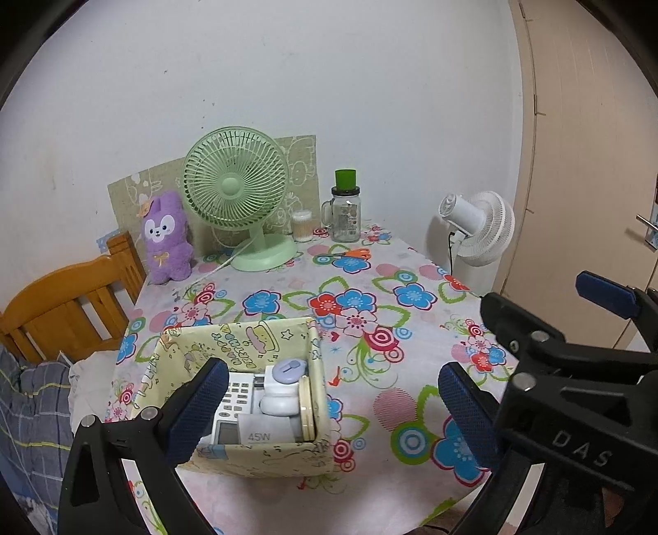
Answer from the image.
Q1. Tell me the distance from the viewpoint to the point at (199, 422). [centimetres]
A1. Approx. 7.7 centimetres

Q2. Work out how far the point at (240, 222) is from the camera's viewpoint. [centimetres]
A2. Approx. 47.1 centimetres

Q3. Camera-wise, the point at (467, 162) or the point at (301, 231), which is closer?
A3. The point at (301, 231)

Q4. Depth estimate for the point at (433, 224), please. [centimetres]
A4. Approx. 92.2 centimetres

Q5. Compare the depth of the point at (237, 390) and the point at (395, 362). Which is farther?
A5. The point at (395, 362)

